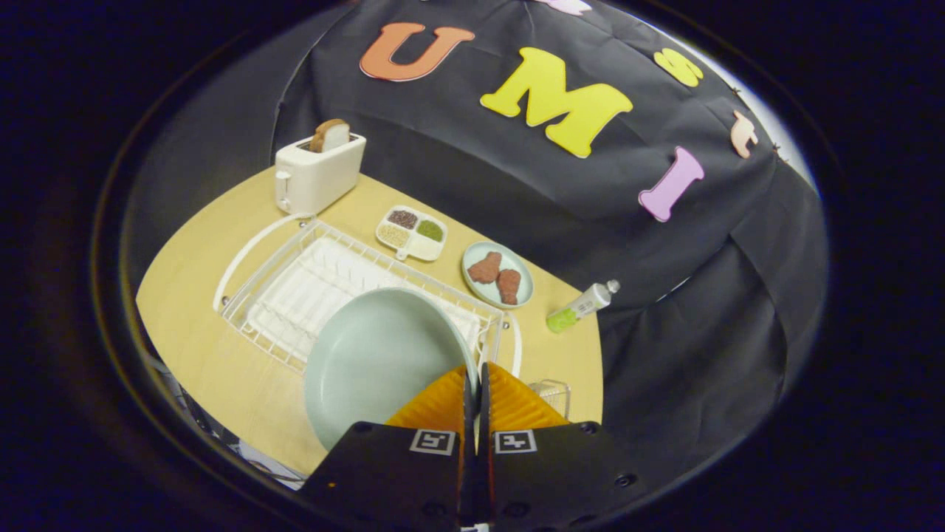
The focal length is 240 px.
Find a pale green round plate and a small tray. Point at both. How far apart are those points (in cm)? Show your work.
Pale green round plate: at (487, 290), depth: about 57.2 cm
Small tray: at (399, 237), depth: about 54.4 cm
Gap in the image plane: about 25.8 cm
Depth gap = 57.2 - 54.4 = 2.8 cm
Straight-line distance = sqrt(gap in the image plane^2 + depth gap^2) = sqrt(25.8^2 + 2.8^2) = 26.0 cm
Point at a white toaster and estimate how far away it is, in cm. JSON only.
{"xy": [316, 176], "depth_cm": 34.1}
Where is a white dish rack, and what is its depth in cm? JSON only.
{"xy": [326, 267], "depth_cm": 39.6}
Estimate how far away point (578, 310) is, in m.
0.517
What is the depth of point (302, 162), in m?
0.313
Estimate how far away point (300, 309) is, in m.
0.318
